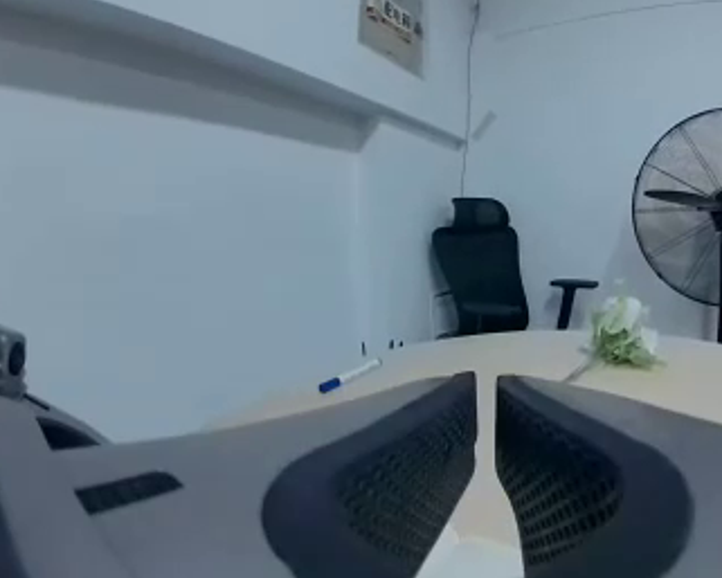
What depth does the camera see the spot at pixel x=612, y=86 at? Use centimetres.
114.4 cm
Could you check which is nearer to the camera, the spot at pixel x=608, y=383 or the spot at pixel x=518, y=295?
The spot at pixel x=608, y=383
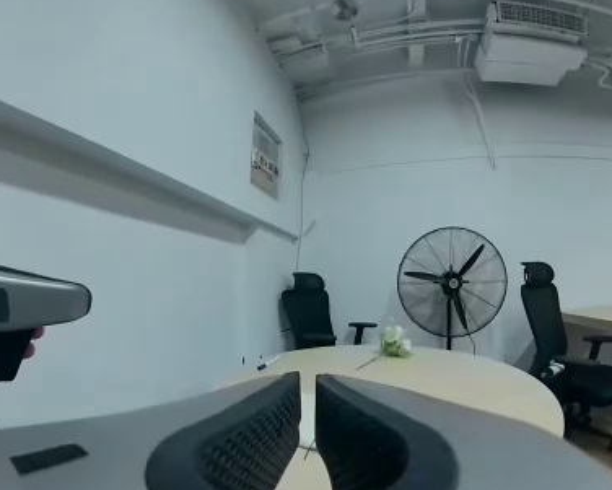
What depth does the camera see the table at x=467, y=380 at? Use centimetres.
63.9 cm
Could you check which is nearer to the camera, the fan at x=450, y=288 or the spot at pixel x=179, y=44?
The spot at pixel x=179, y=44
